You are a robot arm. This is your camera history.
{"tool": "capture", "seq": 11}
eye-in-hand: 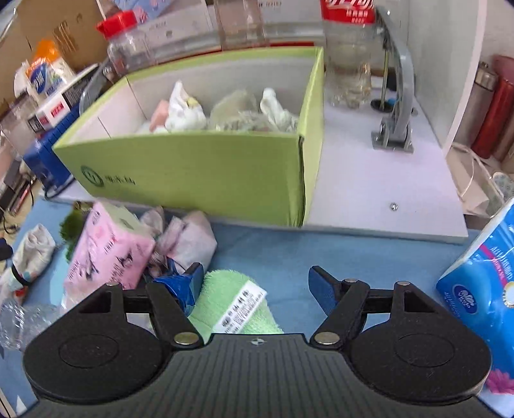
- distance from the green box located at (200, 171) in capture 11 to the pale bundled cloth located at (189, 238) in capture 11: 0.053 meters.
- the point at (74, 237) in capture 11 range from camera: 0.233 meters.
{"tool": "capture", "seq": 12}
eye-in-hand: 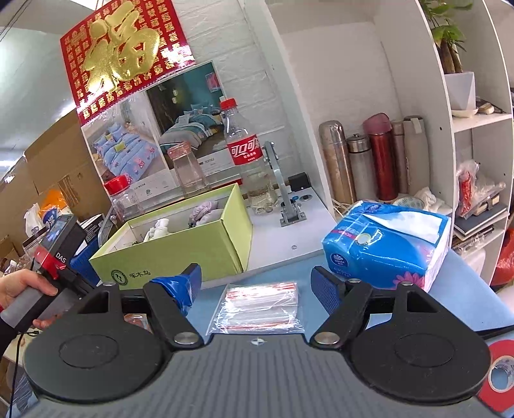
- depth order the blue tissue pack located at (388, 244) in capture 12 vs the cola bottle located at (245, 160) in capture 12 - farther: The cola bottle.
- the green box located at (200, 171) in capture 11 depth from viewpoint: 0.158 meters.
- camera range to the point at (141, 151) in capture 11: 0.158 meters.
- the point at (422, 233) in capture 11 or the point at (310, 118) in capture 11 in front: The point at (310, 118) in capture 11.
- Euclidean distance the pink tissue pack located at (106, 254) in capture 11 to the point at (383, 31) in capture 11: 0.330 meters.
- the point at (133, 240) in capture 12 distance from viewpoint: 0.495 meters.
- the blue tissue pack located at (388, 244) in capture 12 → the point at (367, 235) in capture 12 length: 0.030 meters.
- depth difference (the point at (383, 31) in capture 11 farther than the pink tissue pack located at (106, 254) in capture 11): 0.023 meters.
